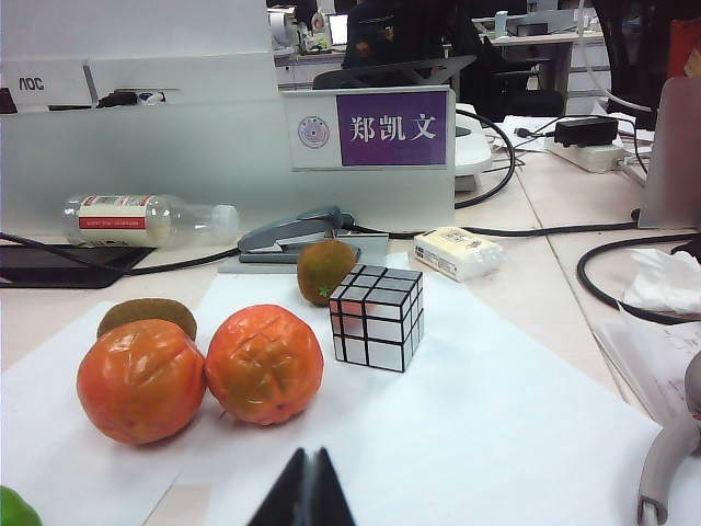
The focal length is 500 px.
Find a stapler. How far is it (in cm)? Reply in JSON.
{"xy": [278, 241], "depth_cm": 54.6}
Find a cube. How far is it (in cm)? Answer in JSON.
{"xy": [376, 306], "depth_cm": 35.5}
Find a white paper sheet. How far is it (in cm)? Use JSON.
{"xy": [490, 433], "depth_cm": 31.1}
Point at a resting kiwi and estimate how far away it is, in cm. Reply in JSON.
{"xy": [147, 307], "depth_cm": 37.7}
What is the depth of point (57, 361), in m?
0.419
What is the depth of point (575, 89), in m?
3.540
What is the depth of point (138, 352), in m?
0.302
